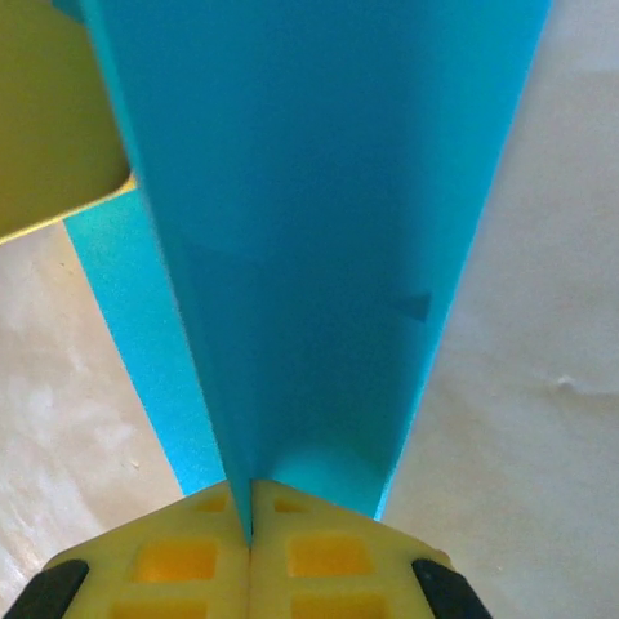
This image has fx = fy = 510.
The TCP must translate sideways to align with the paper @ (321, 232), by 1 cm right.
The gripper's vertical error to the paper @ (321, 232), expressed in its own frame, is 5 cm up.
